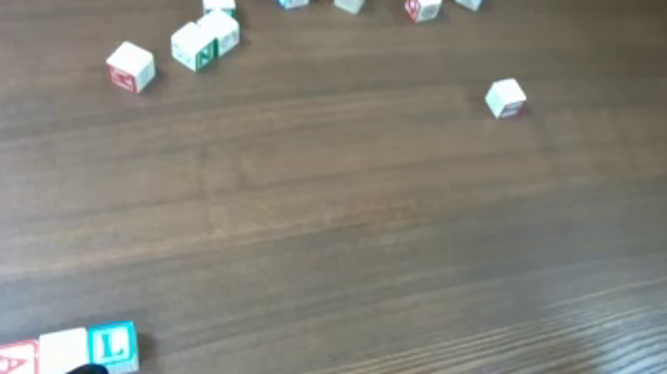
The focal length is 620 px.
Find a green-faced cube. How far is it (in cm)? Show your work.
Location: (113, 336)
Endpoints: (91, 351), (136, 346)
Apparent span = √((136 - 91)² + (351 - 346)²) = 45 px
Physical span ≈ 3.1 cm
Depth = focal length · physical span / apparent span = 620 · 3.1 / 45 = 42.7 cm
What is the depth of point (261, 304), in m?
0.515
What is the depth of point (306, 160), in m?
0.599
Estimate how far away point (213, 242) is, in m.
0.533
